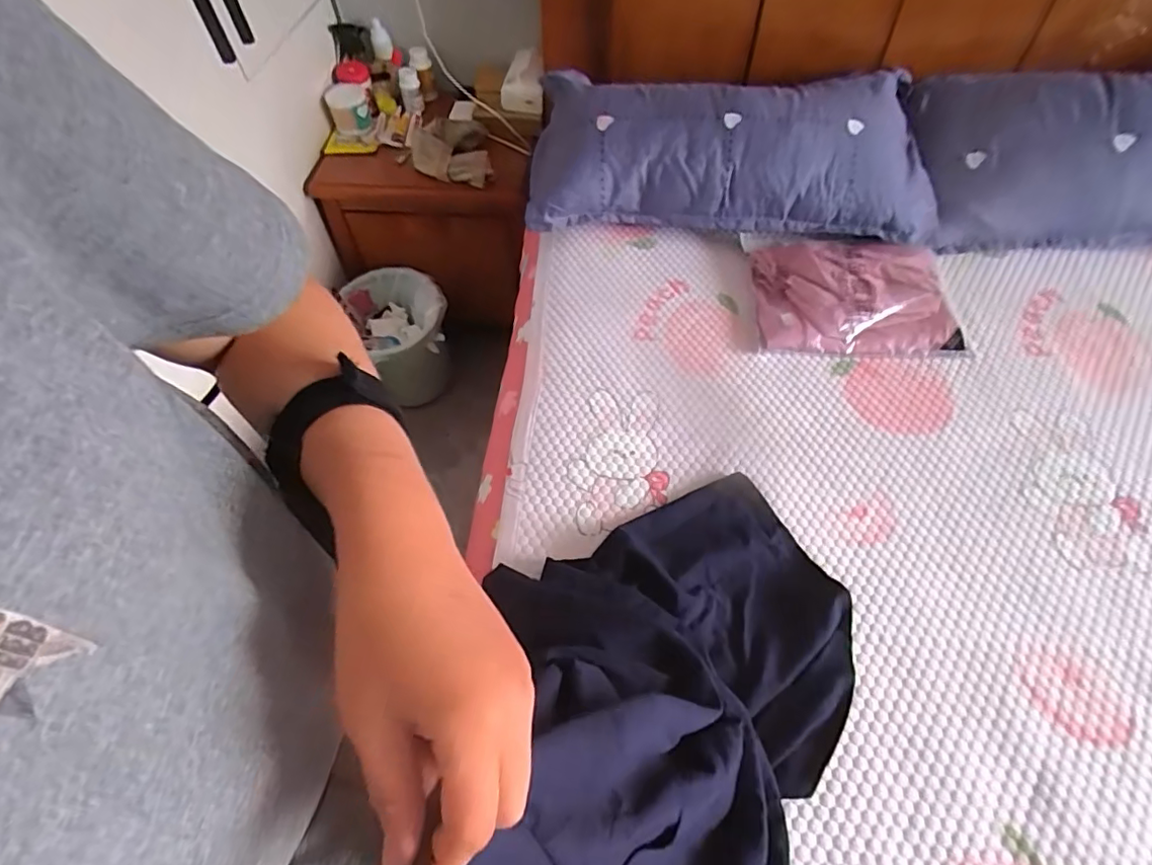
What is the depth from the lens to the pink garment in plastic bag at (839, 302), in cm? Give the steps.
Edges: (741, 234), (965, 349)
Actual span across the line of sight ≈ 42.2 cm
Apparent span = √((965 - 741)² + (349 - 234)²) = 252 px
Focal length ≈ 560 px
Distance from the camera = focal length × actual span / apparent span = 560 × 42.2 / 252 = 93.8 cm
